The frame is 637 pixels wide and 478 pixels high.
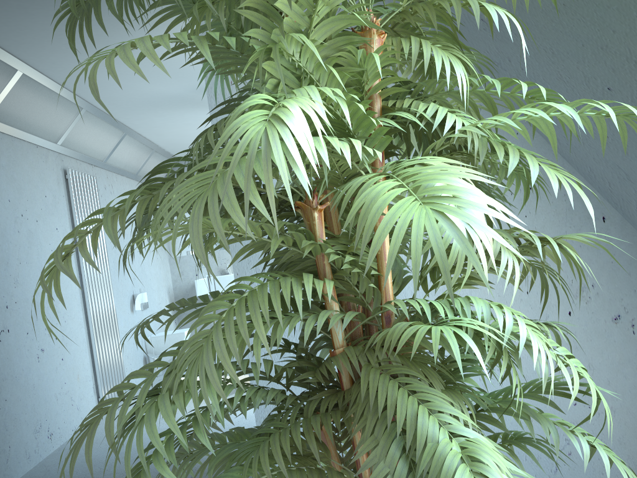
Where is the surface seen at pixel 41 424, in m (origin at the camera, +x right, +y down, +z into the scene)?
(-1.03, 0.69, 2.04)

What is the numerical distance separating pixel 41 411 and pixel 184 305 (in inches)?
54.1

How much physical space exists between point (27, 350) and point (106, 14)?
1.28 meters

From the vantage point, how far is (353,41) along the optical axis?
2.61 ft

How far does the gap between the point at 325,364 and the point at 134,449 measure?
1.43 meters

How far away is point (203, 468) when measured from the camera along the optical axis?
1.09 meters

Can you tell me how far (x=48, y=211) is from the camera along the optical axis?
2.05 metres

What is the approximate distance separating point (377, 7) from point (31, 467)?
2.02 meters

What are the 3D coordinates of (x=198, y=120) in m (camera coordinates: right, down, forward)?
(-0.45, -0.44, 2.06)

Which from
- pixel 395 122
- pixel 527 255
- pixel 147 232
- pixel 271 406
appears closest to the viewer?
pixel 395 122

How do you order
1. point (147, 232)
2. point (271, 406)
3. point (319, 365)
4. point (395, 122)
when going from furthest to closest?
point (271, 406), point (147, 232), point (319, 365), point (395, 122)

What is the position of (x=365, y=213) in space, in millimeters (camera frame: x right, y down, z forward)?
(49, -27, 576)

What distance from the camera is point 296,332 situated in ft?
6.68

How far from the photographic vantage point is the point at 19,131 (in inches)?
80.9

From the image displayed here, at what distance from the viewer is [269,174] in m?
0.53

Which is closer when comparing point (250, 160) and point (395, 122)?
point (250, 160)

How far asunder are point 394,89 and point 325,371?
1.57 ft

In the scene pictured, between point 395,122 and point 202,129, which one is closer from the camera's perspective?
point 395,122

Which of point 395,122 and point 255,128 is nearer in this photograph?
point 255,128

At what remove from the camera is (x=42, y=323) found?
205 cm

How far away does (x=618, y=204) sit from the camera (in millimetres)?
2003

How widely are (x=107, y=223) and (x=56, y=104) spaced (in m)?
1.47

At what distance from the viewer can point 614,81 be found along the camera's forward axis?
4.86ft
